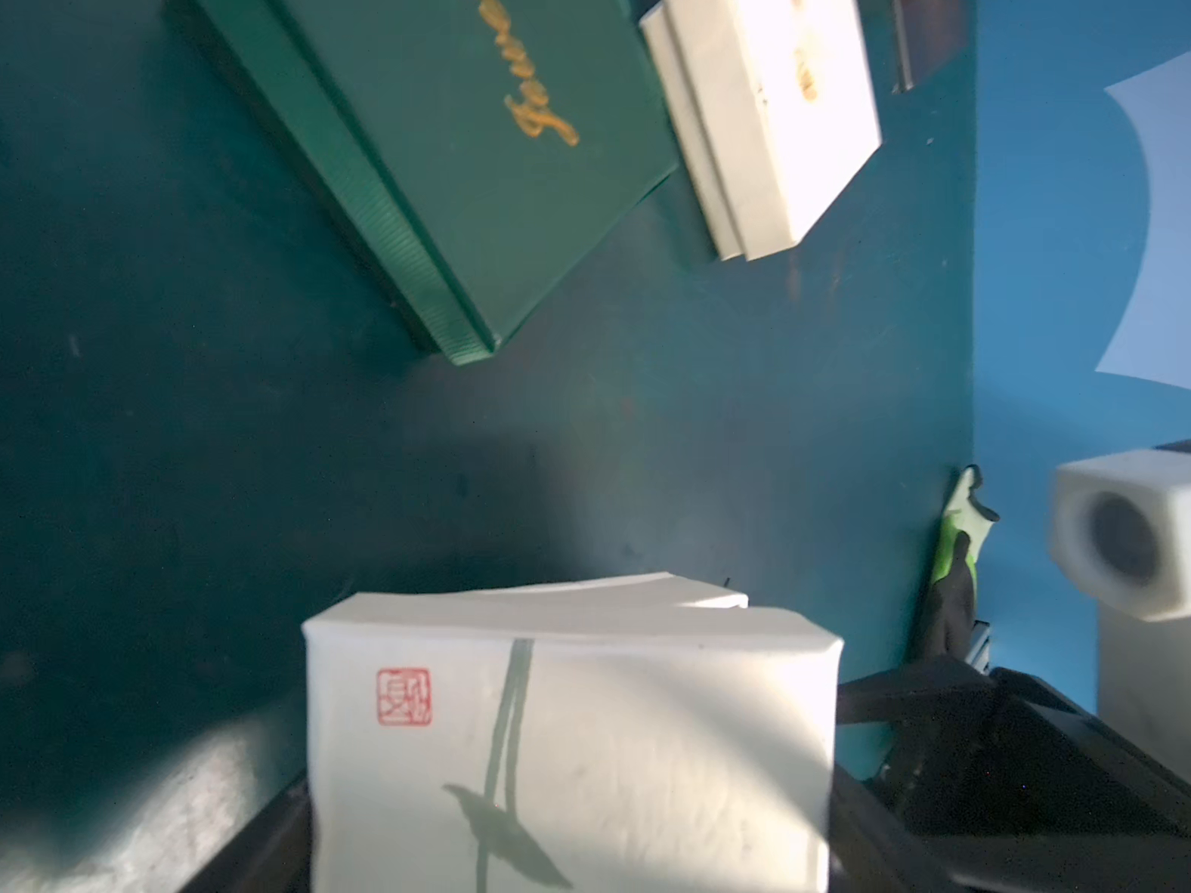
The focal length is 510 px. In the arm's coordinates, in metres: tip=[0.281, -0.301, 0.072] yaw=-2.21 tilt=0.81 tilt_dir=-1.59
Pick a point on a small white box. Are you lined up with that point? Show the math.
Small white box: at (639, 727)
Where the gripper would land, going straight down: (565, 752)
Gap right in the image ~ -0.005 m, ignoring height (the point only appears right of the landing spot because of the viewpoint)
Gap up in the image ~ 0.015 m
Image right, in the arm's axes = (cos(yaw), sin(yaw)) = (cos(-2.21), sin(-2.21)) = (-0.597, -0.803)
Image up, in the arm's axes = (-sin(yaw), cos(yaw)) = (0.803, -0.597)
Move = gap right * image right + gap up * image up = -0.005 * (-0.597, -0.803) + 0.015 * (0.803, -0.597) = (0.015, -0.005) m
Goal = tip + move = (0.281, -0.301) + (0.015, -0.005) = (0.296, -0.306) m
Length of the move = sqrt(0.015**2 + (-0.005)**2) = 0.016 m
Lined up (within 0.02 m)? 0.016 < 0.02, so yes
